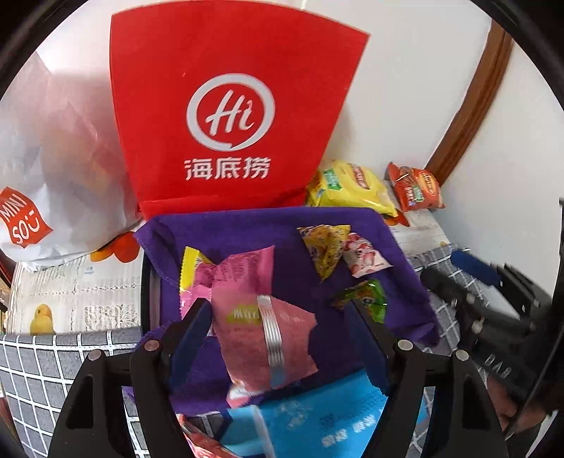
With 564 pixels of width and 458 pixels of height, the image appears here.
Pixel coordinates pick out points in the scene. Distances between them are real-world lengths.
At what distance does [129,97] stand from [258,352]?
227 mm

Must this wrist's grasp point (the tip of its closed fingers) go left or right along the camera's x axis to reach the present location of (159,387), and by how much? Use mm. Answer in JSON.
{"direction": "left", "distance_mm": 37}

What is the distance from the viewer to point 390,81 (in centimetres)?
26.9

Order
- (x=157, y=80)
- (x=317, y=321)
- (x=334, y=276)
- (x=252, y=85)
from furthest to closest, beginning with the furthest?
(x=334, y=276), (x=317, y=321), (x=252, y=85), (x=157, y=80)

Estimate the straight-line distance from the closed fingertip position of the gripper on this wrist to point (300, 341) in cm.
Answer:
3.3

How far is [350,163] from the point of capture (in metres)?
0.412

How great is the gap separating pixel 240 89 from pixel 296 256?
0.665 ft

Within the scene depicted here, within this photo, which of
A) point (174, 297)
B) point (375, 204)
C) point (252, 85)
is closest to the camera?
point (252, 85)

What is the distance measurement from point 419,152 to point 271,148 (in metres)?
0.463

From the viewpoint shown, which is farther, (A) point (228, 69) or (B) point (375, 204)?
(B) point (375, 204)

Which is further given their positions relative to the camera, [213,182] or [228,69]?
[213,182]

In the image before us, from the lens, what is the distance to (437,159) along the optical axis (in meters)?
0.453

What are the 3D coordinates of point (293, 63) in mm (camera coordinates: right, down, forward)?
(13, -161, 141)

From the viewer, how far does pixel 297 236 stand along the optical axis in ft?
0.954

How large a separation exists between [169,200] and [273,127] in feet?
0.483

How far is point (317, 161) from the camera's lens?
0.804ft

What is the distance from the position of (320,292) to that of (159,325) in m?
0.183

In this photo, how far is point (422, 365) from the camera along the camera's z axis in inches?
2.20

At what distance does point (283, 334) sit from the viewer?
127 millimetres

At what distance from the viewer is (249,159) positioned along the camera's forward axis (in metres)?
0.222

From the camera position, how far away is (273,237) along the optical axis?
28.3 centimetres

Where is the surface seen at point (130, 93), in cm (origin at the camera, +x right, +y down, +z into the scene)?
(-12.6, -12.9, 11.8)

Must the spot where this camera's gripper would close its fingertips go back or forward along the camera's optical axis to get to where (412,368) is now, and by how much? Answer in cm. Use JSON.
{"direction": "back", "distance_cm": 7.5}

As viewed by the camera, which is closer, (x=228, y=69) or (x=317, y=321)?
(x=228, y=69)

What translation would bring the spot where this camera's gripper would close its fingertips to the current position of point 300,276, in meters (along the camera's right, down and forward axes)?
(0.027, 0.003, 0.130)

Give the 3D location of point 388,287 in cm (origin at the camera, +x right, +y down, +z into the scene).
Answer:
(15.4, 5.9, 27.0)

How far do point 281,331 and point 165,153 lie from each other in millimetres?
196
